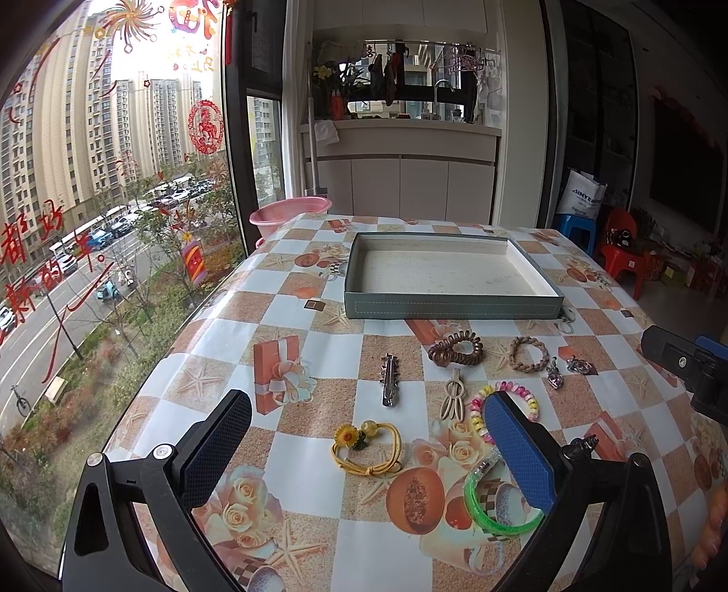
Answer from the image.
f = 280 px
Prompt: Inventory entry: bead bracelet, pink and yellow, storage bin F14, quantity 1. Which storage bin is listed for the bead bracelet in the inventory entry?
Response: The bead bracelet is listed in storage bin F14.

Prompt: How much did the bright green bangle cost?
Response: The photo doesn't show a price, so I can't tell how much it cost.

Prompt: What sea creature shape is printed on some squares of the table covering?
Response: Starfish are printed on some of the squares.

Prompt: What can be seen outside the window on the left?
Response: Tall apartment buildings and a road with many cars can be seen outside.

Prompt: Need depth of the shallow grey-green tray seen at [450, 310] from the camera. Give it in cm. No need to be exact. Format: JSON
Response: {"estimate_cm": 32}

